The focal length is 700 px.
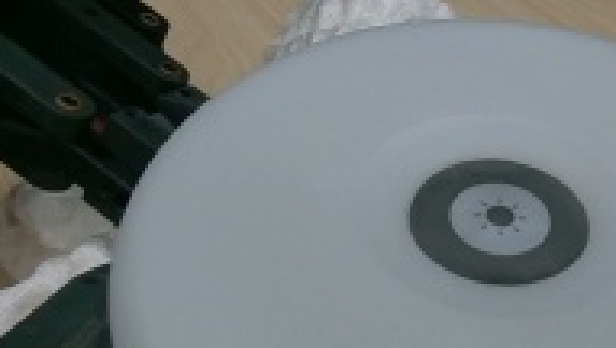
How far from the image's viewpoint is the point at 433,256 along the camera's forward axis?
0.060 m

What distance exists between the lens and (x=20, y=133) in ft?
0.500

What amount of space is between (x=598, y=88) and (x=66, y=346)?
6.5 cm

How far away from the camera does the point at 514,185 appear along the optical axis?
0.071 meters

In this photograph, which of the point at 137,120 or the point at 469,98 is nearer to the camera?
the point at 469,98

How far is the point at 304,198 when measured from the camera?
0.214 ft

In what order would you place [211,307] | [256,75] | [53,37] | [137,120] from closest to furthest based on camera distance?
[211,307] → [256,75] → [137,120] → [53,37]

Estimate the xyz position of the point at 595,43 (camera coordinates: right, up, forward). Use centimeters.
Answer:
(3.4, 1.5, 8.0)

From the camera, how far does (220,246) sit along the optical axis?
0.203 ft

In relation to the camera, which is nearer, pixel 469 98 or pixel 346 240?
pixel 346 240

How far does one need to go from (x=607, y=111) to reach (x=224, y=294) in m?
0.050

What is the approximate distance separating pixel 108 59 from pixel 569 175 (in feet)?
0.426

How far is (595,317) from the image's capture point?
0.053m

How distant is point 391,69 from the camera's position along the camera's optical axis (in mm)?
79

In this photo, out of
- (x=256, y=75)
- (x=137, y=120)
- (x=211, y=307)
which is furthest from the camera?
(x=137, y=120)

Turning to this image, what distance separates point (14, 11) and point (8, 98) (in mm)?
41

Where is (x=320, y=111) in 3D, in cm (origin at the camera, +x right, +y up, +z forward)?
(0.2, 0.6, 7.4)

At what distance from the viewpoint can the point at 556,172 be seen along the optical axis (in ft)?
0.230

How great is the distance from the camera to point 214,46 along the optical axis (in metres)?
0.331

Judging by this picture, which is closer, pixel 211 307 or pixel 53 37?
pixel 211 307

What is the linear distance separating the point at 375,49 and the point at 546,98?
21 mm

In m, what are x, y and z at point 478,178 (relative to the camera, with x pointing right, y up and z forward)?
(0.017, 0.000, 0.067)
